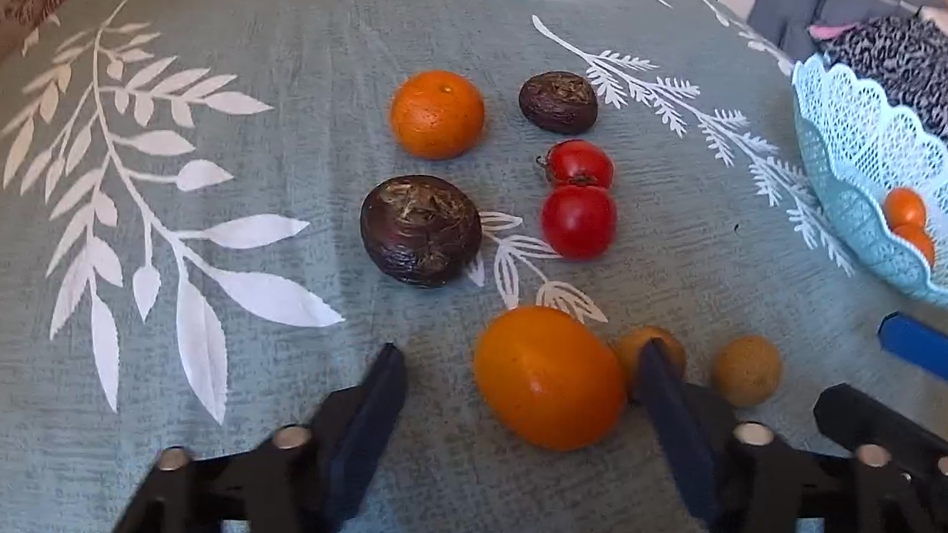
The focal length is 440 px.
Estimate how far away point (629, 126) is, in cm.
23.5
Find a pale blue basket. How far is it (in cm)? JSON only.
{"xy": [865, 145], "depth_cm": 27.9}
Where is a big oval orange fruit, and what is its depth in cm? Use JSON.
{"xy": [548, 377], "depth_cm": 10.5}
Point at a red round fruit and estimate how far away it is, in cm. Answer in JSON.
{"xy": [580, 217], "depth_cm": 15.7}
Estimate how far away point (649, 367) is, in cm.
10.7
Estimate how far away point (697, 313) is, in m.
0.166
